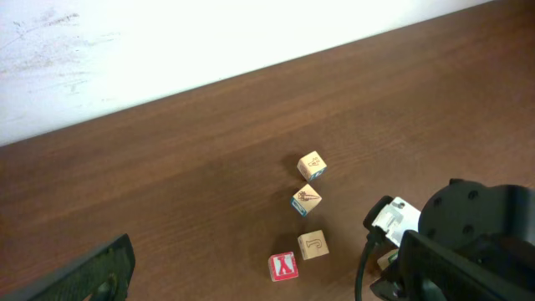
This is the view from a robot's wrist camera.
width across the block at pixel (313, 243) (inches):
1.4
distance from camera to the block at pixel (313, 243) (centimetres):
35.5
